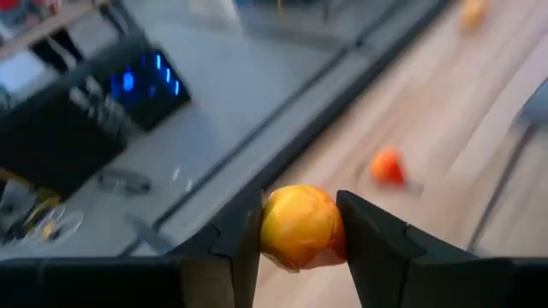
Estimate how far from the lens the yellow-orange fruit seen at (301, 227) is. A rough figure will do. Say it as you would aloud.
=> nine centimetres
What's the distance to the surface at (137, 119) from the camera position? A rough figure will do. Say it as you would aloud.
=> two hundred seven centimetres
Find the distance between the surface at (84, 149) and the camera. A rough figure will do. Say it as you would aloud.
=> one hundred eighty-six centimetres
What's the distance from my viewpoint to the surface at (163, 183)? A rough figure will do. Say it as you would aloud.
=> one hundred seventy centimetres
